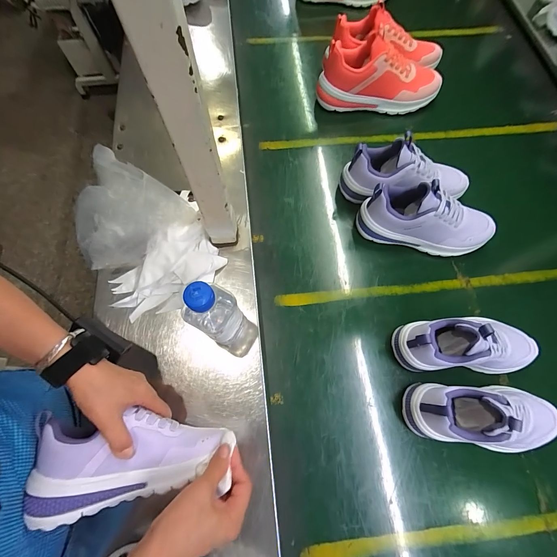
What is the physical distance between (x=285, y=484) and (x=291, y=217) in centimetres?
43.9

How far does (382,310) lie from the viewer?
0.499 m

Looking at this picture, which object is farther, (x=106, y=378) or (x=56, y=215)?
(x=56, y=215)

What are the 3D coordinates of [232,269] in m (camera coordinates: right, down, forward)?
(-0.080, -0.015, 0.493)

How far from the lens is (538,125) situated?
63.7 centimetres

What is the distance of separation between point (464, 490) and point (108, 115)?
207.4cm

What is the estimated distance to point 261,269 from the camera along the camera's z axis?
524 mm

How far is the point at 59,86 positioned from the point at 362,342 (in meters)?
2.000

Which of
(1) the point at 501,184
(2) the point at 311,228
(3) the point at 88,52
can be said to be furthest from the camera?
(3) the point at 88,52

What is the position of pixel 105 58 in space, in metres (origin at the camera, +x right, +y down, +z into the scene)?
(-0.807, -1.030, 1.335)

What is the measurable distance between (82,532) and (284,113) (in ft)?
2.663

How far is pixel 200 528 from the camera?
26.3 cm

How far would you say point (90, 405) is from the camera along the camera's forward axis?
29.2cm

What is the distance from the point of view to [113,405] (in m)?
0.297

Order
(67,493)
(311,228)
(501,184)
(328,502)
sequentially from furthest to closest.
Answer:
(501,184) → (311,228) → (328,502) → (67,493)

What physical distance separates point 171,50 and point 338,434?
48.7cm

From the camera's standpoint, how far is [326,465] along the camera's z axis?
41.3 cm

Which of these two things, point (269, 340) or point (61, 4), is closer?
point (269, 340)

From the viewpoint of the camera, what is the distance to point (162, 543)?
0.801 feet

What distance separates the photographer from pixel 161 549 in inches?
9.51

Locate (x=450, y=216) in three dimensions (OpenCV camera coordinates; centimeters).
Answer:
(28.5, -10.3, 47.4)

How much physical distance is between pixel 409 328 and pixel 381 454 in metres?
0.191

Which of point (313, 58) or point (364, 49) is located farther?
point (313, 58)
